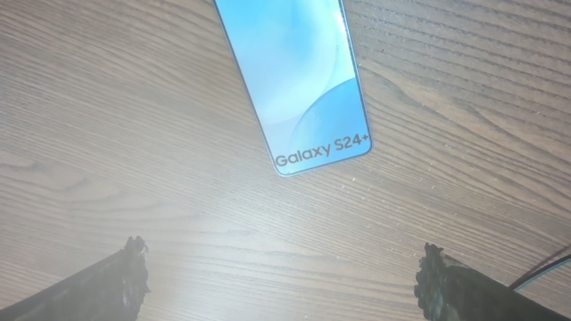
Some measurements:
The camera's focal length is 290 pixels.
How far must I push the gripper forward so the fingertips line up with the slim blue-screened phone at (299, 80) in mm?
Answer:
About 128 mm.
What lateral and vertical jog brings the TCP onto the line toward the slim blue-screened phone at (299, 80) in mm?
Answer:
Right by 9 mm; up by 35 mm.
